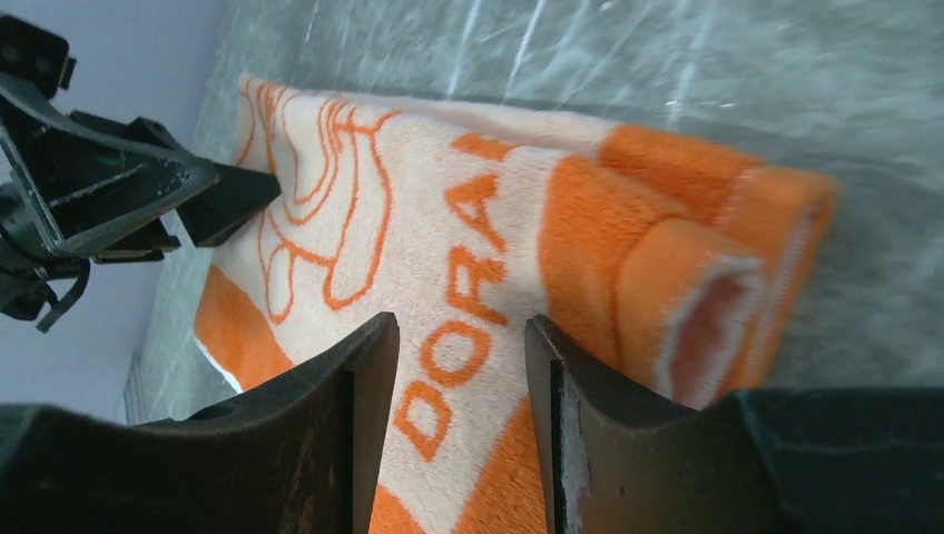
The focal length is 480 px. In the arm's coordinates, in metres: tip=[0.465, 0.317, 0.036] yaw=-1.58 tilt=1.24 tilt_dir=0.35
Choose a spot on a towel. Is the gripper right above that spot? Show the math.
Towel: pixel (470, 217)
Going straight down, the gripper lands at: (483, 327)
Error right in the image ≈ 0.000 m
Error up in the image ≈ 0.036 m
Image right, in the arm's axes = (cos(yaw), sin(yaw)) = (cos(-1.58), sin(-1.58)) = (-0.009, -1.000)
Image up, in the arm's axes = (-sin(yaw), cos(yaw)) = (1.000, -0.009)
Move = error right × image right + error up × image up = 0.000 × (-0.009, -1.000) + 0.036 × (1.000, -0.009) = (0.036, 0.000) m
New position = tip + move = (0.465, 0.317) + (0.036, 0.000) = (0.501, 0.317) m
Length of the move = √(0.036² + 0.000²) = 0.036 m
Lined up (within 0.02 m)? 0.036 ≥ 0.02, so no
